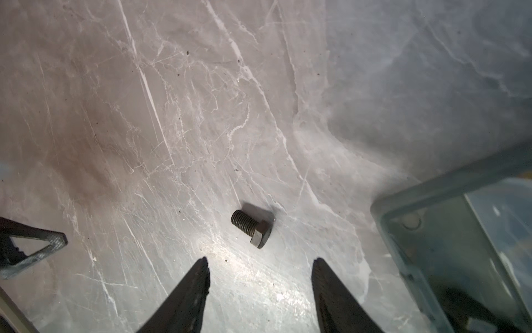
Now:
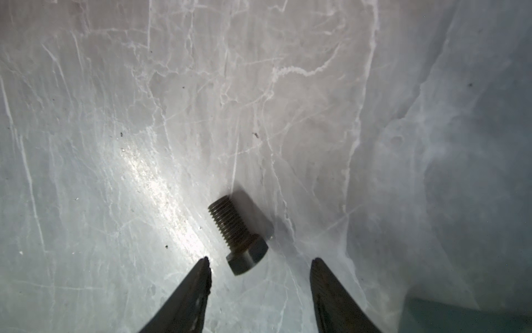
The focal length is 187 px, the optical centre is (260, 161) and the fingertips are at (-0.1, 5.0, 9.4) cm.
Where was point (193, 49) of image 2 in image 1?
[191, 151]
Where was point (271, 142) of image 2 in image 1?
[245, 168]
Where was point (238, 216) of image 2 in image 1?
[247, 216]
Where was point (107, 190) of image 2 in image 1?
[185, 246]
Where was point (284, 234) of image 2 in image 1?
[279, 212]
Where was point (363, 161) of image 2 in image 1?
[293, 146]
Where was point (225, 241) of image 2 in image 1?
[245, 233]
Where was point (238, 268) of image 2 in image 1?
[256, 242]
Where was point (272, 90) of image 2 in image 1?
[232, 144]
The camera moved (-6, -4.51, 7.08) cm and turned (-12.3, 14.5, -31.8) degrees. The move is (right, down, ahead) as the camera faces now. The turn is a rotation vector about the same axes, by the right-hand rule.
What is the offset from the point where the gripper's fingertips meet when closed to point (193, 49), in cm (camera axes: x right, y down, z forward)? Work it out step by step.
Match in image 1: (191, 151)
Lens distortion: small
With the camera's turn undone = (191, 151) rotated by (12.3, -14.5, 31.8) degrees = (158, 50)
Shift in x = 158 - 193 = -35 px
Pixels from centre = 158 - 260 = -102 px
Depth = (focal length × move right - pixels from centre × move ahead) / shift = (187 × (-6) - (-102) × 7.08) / (-35) = (-1122 - (-722.16)) / (-35) = -399.84 / (-35) = 11.4 cm
Right of the camera ≈ -4.0 cm
Down from the camera ≈ -6.4 cm
Offset = (right, down, depth) - fingertips = (-4.0, -6.4, 11.4) - (-0.1, 5.0, 9.4) = (-3.9, -11.4, 2.0) cm
Between the fingers? no
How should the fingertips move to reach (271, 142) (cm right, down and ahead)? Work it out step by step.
Match in image 1: (245, 168)
Lens distortion: small
With the camera's turn undone = (245, 168) rotated by (12.3, -14.5, 31.8) degrees = (207, 105)
Shift in x = 207 - 271 = -64 px
Pixels from centre = 207 - 260 = -53 px
Depth = (focal length × move right - pixels from centre × move ahead) / shift = (187 × (-6) - (-53) × 7.08) / (-64) = (-1122 - (-375.24)) / (-64) = -746.76 / (-64) = 11.7 cm
Right of the camera = (x - centre x) × depth / focal length = (271 - 260) × 11.7 / 187 = 0.7 cm
Down from the camera = (y - centre y) × depth / focal length = (142 - 161) × 11.7 / 187 = -1.2 cm
Offset = (right, down, depth) - fingertips = (0.7, -1.2, 11.7) - (-0.1, 5.0, 9.4) = (0.8, -6.2, 2.3) cm
Between the fingers? no
